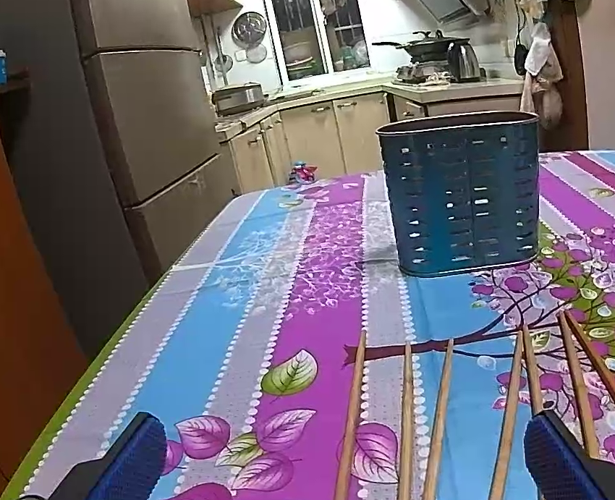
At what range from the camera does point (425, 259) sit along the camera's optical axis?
0.42 m

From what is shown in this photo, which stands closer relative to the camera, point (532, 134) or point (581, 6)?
point (532, 134)

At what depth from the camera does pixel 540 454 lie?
91mm

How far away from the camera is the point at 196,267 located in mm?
584

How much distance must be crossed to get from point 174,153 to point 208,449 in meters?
0.95

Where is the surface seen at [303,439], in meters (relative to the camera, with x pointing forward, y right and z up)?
(0.269, -0.004, -0.121)

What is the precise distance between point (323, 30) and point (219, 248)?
11.037ft

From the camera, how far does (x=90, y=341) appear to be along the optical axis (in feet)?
3.58

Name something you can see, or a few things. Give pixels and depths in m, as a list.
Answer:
- blue perforated utensil holder (459, 194): 0.388 m
- fridge (90, 45): 0.801 m

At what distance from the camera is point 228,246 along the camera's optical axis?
2.064 feet

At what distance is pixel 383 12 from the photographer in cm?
327.5

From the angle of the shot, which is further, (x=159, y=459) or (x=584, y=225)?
(x=584, y=225)

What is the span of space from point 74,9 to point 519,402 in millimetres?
1041

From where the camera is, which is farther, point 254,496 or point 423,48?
point 423,48

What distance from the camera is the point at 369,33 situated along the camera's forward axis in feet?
11.10

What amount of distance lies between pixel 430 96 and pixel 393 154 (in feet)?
4.84

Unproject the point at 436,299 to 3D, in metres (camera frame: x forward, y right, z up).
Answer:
(0.384, 0.115, -0.044)

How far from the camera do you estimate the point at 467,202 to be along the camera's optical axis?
39.0cm
